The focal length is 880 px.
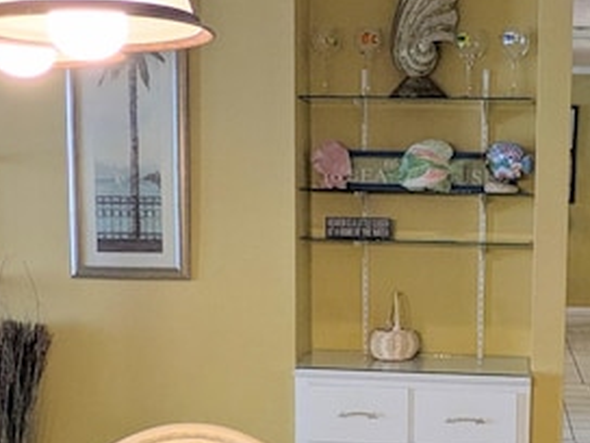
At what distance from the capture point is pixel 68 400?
291 centimetres

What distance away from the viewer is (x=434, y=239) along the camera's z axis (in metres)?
2.90

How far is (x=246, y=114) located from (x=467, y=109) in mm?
727

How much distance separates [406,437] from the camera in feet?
8.59

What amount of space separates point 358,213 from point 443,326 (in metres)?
0.48

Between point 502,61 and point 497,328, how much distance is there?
0.89 m

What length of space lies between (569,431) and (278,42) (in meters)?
2.71

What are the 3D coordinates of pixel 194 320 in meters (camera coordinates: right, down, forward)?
(-0.31, 0.31, 2.82)

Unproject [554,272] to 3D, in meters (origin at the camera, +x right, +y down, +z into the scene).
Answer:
(0.78, 0.15, 2.57)

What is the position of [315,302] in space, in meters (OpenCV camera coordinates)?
(0.08, 0.28, 2.98)

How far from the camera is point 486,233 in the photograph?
2867 mm

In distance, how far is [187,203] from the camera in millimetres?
2786

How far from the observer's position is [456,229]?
2891mm

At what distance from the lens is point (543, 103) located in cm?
256

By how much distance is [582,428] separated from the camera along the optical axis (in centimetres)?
436

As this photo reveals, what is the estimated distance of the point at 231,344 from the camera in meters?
2.80

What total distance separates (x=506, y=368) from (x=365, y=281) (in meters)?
0.57

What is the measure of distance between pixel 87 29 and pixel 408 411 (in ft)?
5.95
